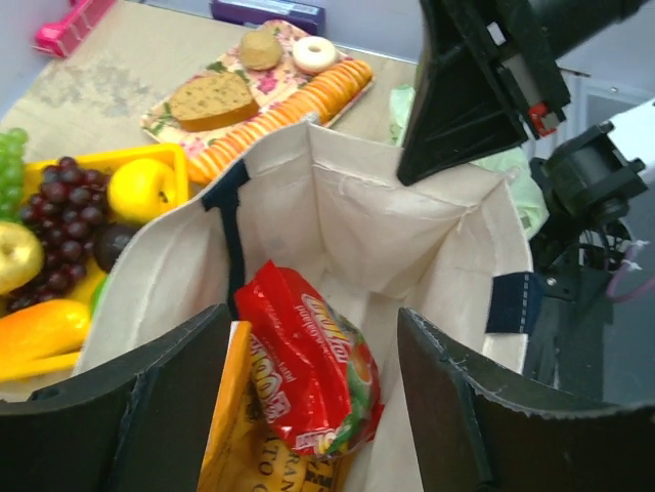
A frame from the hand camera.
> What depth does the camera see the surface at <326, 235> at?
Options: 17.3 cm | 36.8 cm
36.8 cm
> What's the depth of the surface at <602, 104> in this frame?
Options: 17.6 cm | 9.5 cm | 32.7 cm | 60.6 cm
60.6 cm
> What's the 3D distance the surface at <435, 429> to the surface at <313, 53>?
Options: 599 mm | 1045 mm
599 mm
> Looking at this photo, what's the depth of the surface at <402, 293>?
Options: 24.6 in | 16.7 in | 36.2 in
16.7 in
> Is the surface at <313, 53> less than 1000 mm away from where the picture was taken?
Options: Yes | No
Yes
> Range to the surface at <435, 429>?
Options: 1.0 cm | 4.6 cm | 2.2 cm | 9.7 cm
9.7 cm
